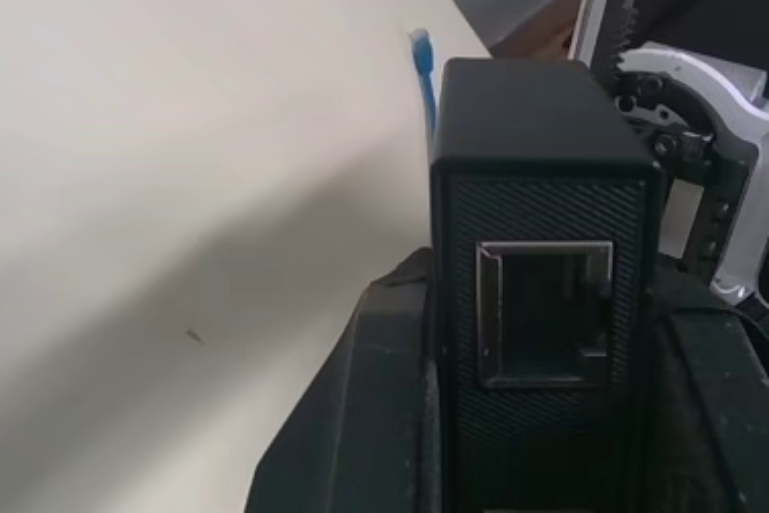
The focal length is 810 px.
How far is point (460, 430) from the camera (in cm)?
7.8
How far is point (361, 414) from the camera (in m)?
0.07
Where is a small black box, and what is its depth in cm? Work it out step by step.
Pixel: (546, 188)
Edge pixels: (438, 363), (643, 363)
Span in the image = 643 - 438 = 205 px
Actual span: about 2.0 cm
Depth = focal length * actual span / span in the image = 810 * 2.0 / 205 = 7.9 cm
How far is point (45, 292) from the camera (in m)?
0.20
